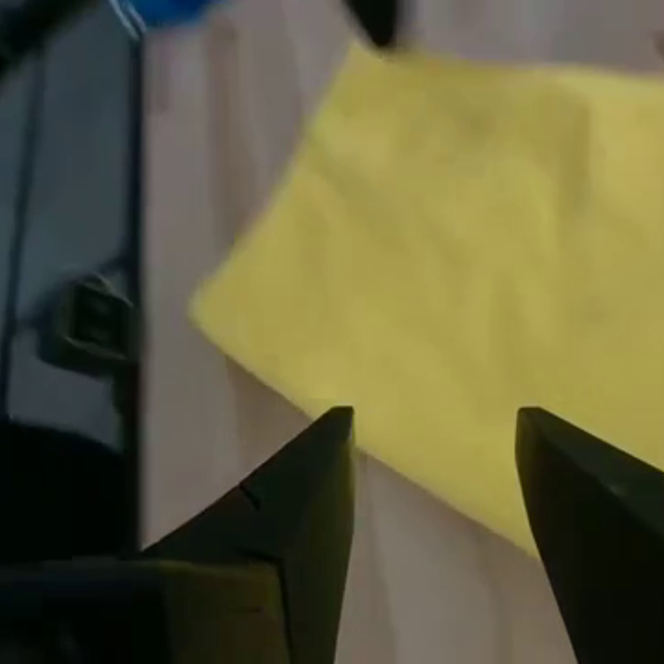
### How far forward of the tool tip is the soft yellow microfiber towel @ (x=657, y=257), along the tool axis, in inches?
5.1 inches.

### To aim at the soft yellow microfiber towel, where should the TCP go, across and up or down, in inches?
Right by 3.5 inches and up by 0.0 inches.

